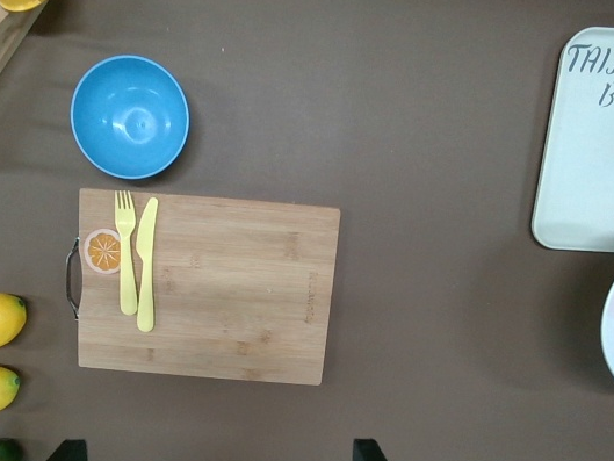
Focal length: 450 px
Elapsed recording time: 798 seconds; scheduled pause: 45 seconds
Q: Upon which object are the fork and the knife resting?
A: The fork and the knife are resting on a wooden cutting board.
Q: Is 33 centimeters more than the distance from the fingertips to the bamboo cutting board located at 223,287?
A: no
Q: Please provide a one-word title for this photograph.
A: Tableware
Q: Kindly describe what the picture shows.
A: The picture shows a brown surface viewed from above, holding a blue bowl, a wooden board with yellow cutlery and an orange slice, some yellow fruit at the left edge, and a pale tray with lettering at the right.
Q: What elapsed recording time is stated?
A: The stated elapsed recording time is 798 seconds.
